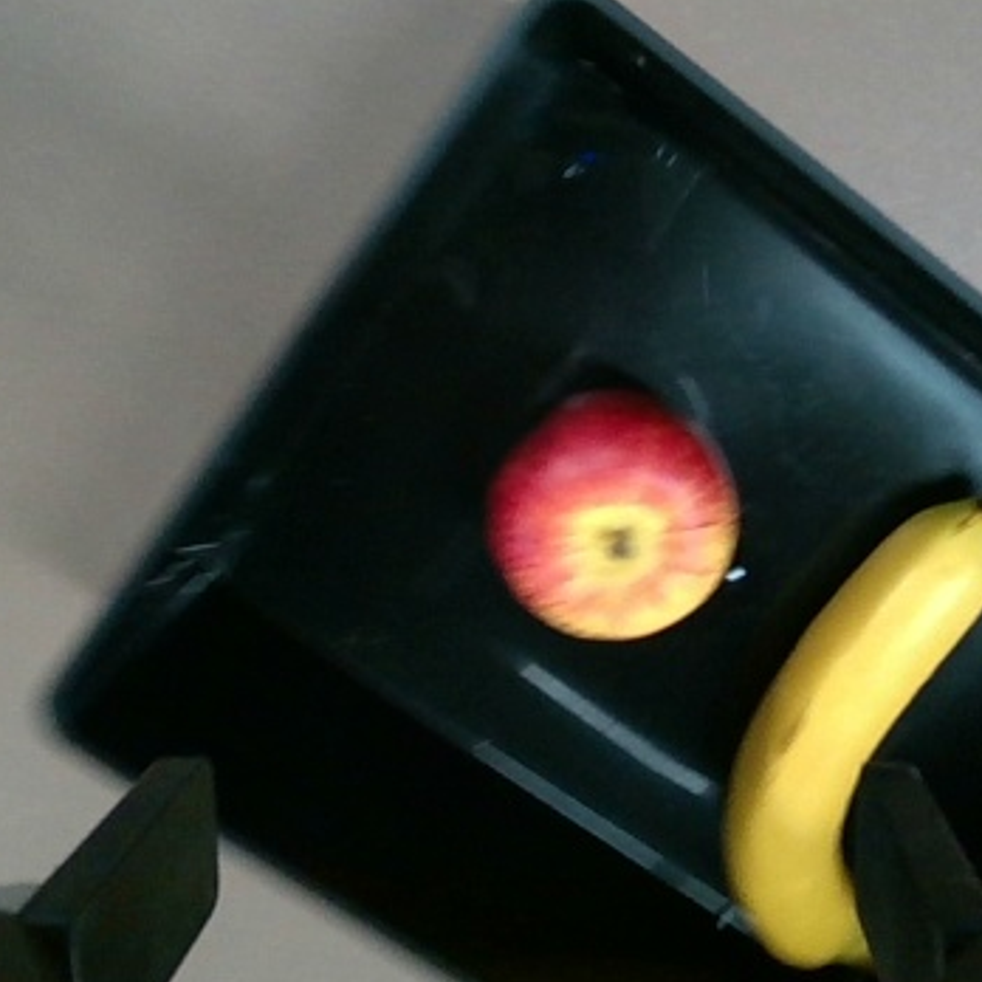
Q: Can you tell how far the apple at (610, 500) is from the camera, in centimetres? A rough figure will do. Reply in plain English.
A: The distance from the camera to the apple at (610, 500) is 31cm.
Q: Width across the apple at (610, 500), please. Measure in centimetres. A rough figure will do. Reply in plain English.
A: To fit around the apple at (610, 500), the fingers should spread 7cm.
